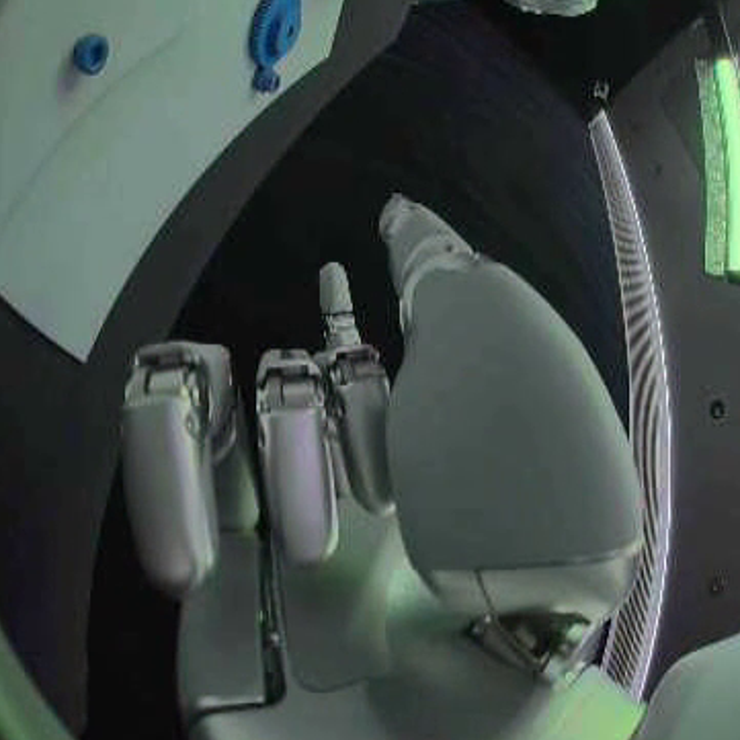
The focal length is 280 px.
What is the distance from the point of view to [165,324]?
0.258 meters

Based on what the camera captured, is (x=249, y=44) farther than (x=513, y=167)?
No

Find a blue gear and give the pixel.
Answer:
[275,27]

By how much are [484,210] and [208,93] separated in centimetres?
93.9

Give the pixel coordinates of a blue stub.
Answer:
(91, 50)

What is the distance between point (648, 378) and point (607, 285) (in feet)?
1.464

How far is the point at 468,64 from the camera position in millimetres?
1065

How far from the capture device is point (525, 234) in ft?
2.962

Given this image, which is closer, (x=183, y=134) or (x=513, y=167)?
(x=183, y=134)

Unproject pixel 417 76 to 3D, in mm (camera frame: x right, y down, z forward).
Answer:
(172, -1007, 901)

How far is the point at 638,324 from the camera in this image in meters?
0.947

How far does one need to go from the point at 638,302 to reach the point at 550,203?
0.650 meters

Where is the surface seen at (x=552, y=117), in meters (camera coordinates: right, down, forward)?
(1.210, -1.355, 1.265)

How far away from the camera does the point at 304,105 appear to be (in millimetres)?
322

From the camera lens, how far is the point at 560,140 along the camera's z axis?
1.221 meters

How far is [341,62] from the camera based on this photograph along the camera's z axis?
1.103 ft

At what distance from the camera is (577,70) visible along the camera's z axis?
1.318 m

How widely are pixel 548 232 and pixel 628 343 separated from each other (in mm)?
652

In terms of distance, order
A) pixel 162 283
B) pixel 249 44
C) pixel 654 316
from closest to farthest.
pixel 249 44 → pixel 162 283 → pixel 654 316
